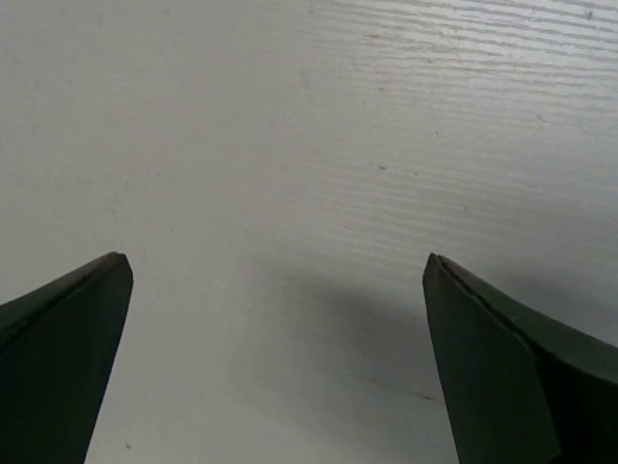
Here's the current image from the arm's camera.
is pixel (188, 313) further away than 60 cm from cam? no
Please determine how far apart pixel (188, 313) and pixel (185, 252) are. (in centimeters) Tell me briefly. Somewhere around 3.1 cm.
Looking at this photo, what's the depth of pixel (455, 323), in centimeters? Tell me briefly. Looks like 12.4 cm.
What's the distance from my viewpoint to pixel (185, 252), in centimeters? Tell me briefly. Around 26.8 cm.
